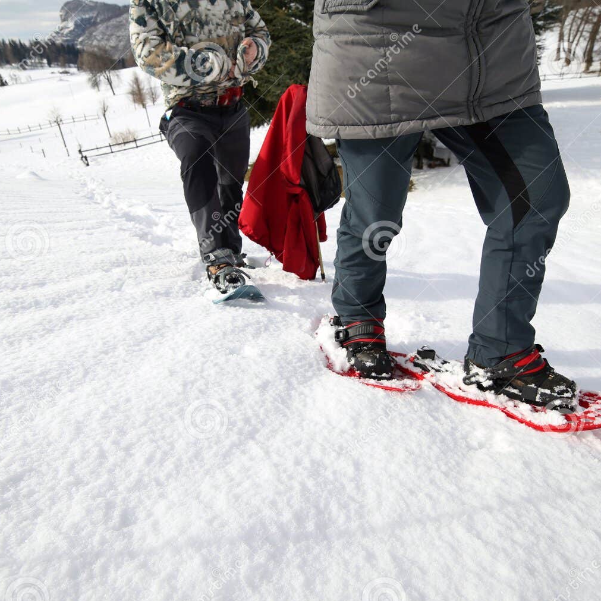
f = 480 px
<question>Please estimate the real-world length of the black hiking boot at <524, 380>, taking its longest visible dimension. (Unit: metres) Return JSON.</question>
<answer>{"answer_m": 0.30}</answer>
<question>Identify the one closer to the camera: the black hiking boot at <524, 380> or the black hiking trousers at <212, 170>. Return JSON.</question>
<answer>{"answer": "black hiking boot"}</answer>
<question>Camera distance of the gray hiking trousers at <501, 203>, in metres? Return JSON.</question>
<answer>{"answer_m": 1.23}</answer>
